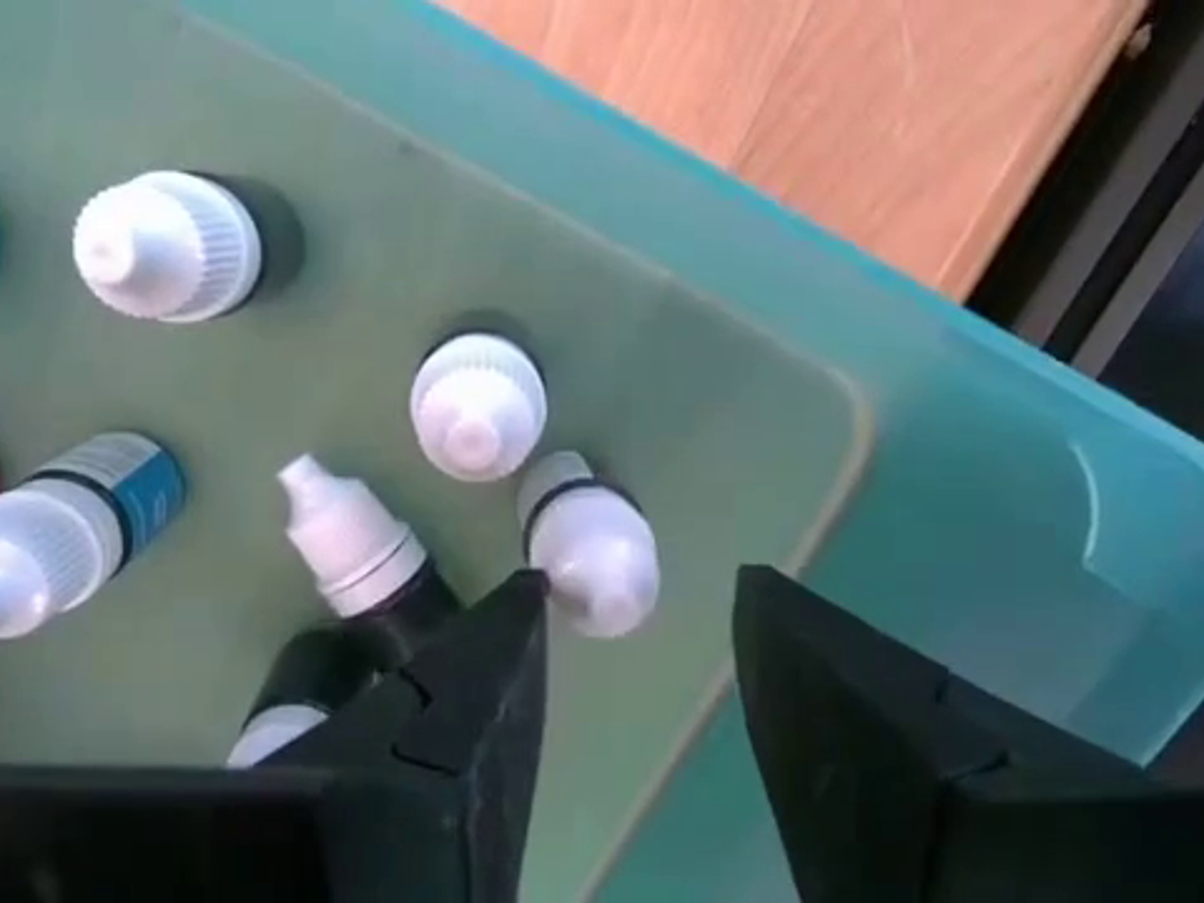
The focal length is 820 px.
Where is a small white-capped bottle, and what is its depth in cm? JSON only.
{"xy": [58, 530], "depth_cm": 10.2}
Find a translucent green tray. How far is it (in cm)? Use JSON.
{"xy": [844, 440], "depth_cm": 14.3}
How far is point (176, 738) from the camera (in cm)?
15.1
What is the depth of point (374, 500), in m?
0.128
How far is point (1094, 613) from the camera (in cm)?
9.5
